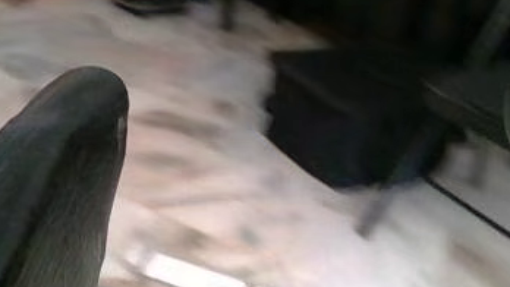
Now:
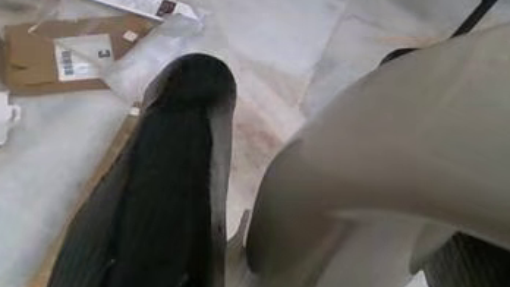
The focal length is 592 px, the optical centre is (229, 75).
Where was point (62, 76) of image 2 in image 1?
out of view
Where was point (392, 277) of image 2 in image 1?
out of view
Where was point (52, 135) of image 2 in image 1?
out of view
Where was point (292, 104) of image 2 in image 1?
out of view
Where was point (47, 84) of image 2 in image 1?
out of view
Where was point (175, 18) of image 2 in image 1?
out of view
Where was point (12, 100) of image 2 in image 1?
out of view
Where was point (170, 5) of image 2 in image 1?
out of view
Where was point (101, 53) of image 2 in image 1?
out of view
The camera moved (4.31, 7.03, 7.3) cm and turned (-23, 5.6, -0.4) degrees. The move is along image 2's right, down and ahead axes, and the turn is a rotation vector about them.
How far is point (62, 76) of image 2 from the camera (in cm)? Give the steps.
In image 1: out of view, so can't triangulate
Depth ≈ 93.9 cm
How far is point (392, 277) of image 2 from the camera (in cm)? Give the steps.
In image 1: out of view, so can't triangulate
Depth ≈ 7.9 cm
